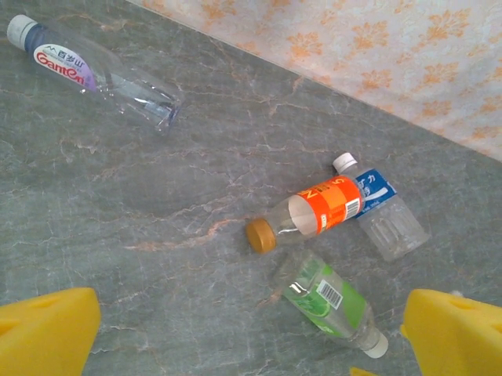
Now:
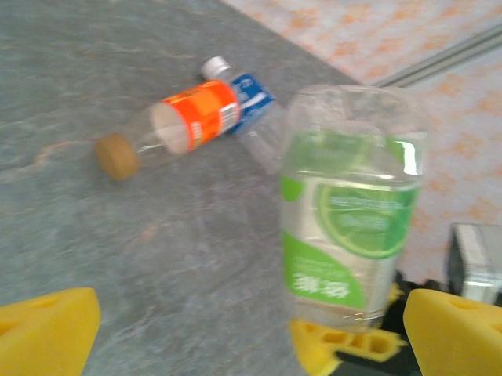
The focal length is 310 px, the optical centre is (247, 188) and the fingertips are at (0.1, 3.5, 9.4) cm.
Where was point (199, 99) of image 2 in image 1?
[328, 194]
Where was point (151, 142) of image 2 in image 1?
[288, 226]
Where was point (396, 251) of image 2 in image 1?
out of view
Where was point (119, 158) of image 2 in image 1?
[263, 237]
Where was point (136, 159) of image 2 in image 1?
[275, 239]
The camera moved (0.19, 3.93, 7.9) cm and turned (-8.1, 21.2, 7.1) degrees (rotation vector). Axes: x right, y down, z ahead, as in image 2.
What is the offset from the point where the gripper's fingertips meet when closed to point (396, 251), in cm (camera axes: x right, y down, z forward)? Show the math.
In image 1: out of view, so can't triangulate
Depth by eye ≈ 13.1 cm
Right of the camera = (x − centre x) × depth / focal length = (396 − 247) × 13.1 / 310 = 6.3 cm
Down from the camera = (y − centre y) × depth / focal length = (251 − 188) × 13.1 / 310 = 2.7 cm
Offset = (right, down, depth) − fingertips = (6.3, 2.7, 13.1) − (0.1, 3.5, 9.4) = (6.2, -0.8, 3.7) cm
Would the fingertips close on that exact spot? no
